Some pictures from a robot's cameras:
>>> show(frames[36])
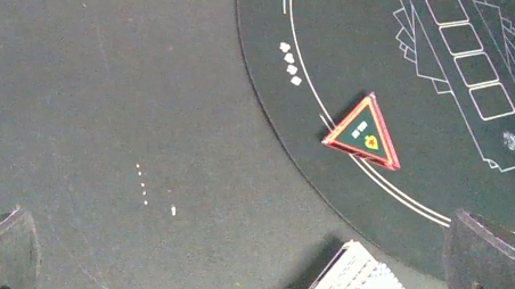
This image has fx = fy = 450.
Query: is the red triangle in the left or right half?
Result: right
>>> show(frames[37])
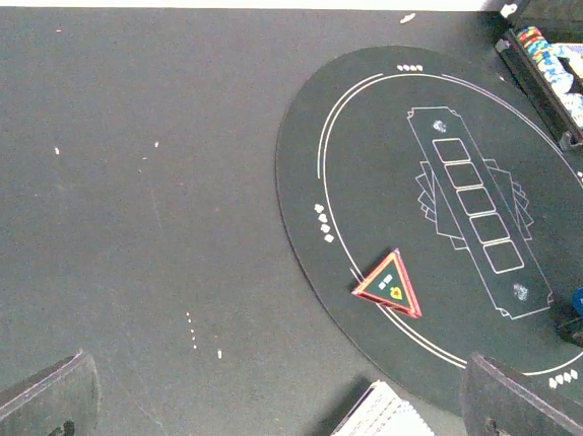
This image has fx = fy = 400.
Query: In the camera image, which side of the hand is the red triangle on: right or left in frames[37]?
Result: right
